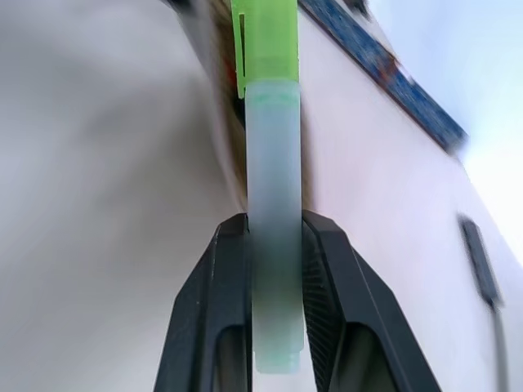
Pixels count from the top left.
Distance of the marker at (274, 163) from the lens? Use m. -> 0.086 metres, roughly.
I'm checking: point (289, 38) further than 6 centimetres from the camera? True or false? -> True.
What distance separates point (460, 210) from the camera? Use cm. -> About 44.2 centimetres from the camera.
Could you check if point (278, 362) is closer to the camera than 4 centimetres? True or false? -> False.
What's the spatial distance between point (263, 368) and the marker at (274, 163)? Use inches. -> That's roughly 2.3 inches.
